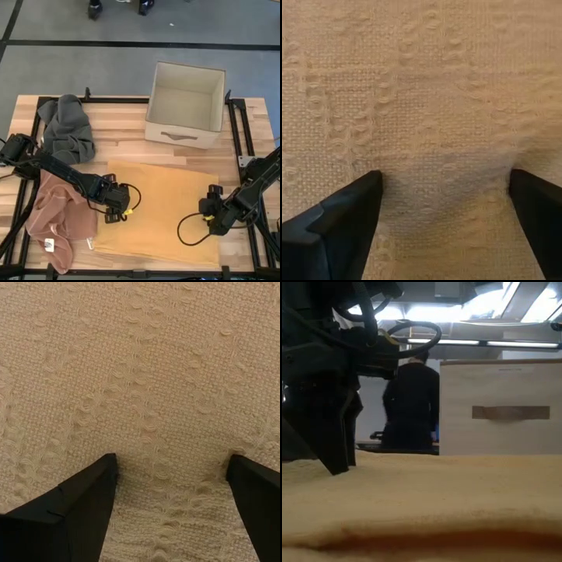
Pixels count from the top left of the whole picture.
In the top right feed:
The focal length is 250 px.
(1) am I lined up on the cloth at (434, 86) to within 2 inches
Solution: Yes.
(2) Tell me the distance from the camera to the cloth at (434, 86). No need to be exact.
Solution: Estimated at 4 inches.
